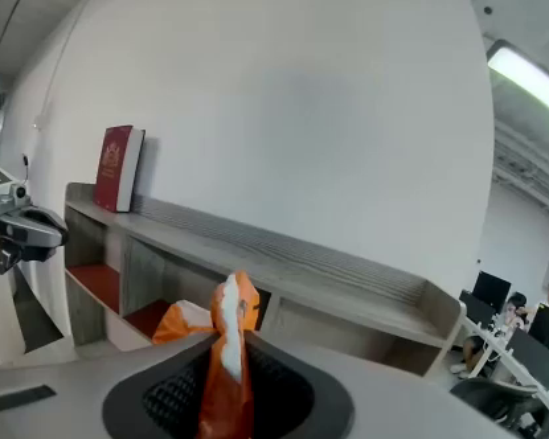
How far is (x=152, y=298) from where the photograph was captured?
1.407 ft

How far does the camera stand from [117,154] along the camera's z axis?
0.40 meters

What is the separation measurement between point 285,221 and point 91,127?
79.3cm

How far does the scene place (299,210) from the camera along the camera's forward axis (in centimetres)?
37.8

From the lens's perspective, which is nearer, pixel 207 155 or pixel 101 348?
pixel 207 155

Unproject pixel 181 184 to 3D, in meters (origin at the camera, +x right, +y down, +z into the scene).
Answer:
(-0.215, -0.086, 0.435)

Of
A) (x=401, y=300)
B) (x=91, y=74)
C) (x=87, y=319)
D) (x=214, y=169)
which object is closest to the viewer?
(x=401, y=300)

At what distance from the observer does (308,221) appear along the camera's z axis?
1.226 feet

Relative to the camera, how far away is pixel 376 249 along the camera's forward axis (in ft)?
1.15

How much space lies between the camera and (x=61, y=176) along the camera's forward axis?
1.933 feet

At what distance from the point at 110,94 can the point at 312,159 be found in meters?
0.74

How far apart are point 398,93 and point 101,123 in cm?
86.8

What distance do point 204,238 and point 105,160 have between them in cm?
37.7

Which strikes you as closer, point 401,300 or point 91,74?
point 401,300

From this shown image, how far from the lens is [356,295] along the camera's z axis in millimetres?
304

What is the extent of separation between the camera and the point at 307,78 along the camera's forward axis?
368 mm

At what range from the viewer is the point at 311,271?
361 millimetres

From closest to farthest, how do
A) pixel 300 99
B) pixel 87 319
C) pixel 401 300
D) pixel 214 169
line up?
pixel 401 300 → pixel 300 99 → pixel 214 169 → pixel 87 319

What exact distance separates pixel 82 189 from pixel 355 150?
708mm

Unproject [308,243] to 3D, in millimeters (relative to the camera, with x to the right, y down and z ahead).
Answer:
(64, 45, 370)

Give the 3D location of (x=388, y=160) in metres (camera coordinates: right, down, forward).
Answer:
(0.206, -0.107, 0.343)

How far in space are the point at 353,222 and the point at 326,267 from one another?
0.312 feet

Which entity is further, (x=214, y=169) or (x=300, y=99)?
(x=214, y=169)
